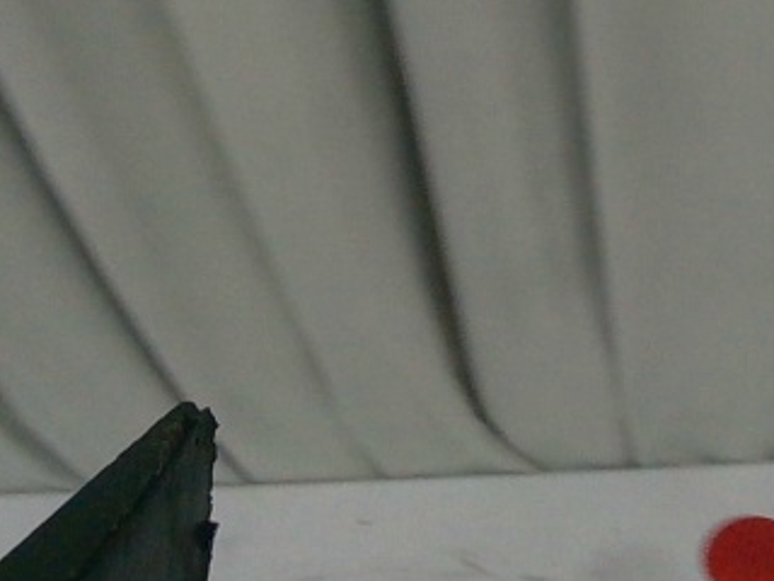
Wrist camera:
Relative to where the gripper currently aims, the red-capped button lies 9.1 cm right and 22.6 cm down.
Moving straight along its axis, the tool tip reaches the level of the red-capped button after 16.1 cm.
